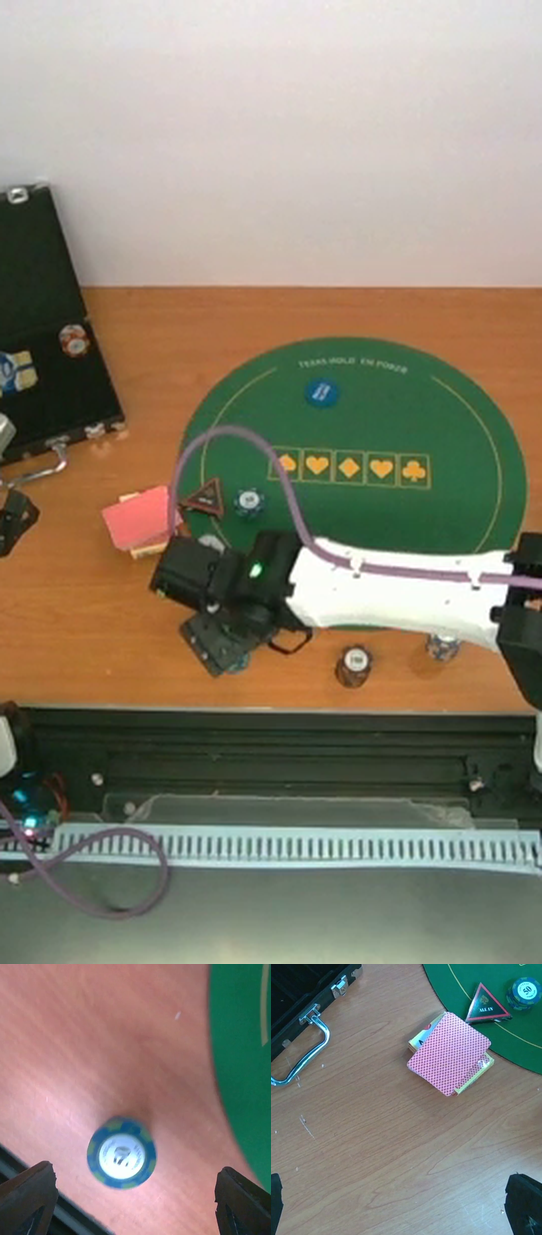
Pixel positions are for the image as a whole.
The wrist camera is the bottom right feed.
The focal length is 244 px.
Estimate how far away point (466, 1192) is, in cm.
29.8
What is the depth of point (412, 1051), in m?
0.32
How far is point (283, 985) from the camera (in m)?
0.32
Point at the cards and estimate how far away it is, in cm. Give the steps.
Location: (449, 1053)
Opposite edges: (420, 1032), (479, 1076)
Size in pixels = √((479 − 420)² + (1076 − 1032)²) = 74 px
Actual size ≈ 9.3 cm
Distance = focal length × actual size / size in pixels = 244 × 9.3 / 74 = 30.7 cm
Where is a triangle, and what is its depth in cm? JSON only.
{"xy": [487, 1004], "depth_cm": 32.5}
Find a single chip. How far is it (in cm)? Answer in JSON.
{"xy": [524, 992], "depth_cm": 32.1}
